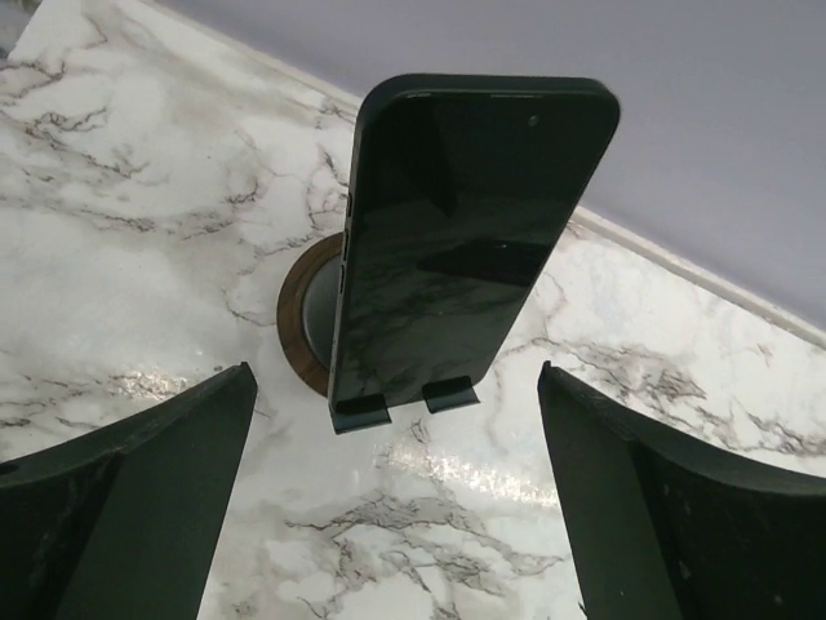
Q: From the fingertips, how far forward (along the gripper axis) is the phone located at (471, 171), in metres?
A: 0.030
Q: Identify whether the phone located at (471, 171) is left or right of the gripper in the image.
A: right
